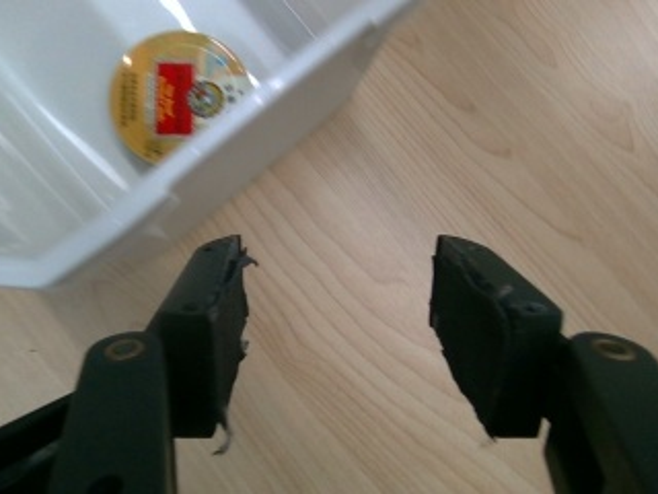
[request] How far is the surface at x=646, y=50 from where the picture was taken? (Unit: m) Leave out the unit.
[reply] 0.276
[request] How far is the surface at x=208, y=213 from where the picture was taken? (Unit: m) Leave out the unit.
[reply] 0.231
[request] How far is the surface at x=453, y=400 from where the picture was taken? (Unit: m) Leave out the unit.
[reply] 0.249
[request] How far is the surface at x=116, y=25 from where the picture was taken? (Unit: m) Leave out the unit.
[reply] 0.233
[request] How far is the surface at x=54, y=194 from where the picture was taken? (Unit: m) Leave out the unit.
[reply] 0.224
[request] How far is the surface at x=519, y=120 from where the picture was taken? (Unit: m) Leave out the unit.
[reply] 0.263
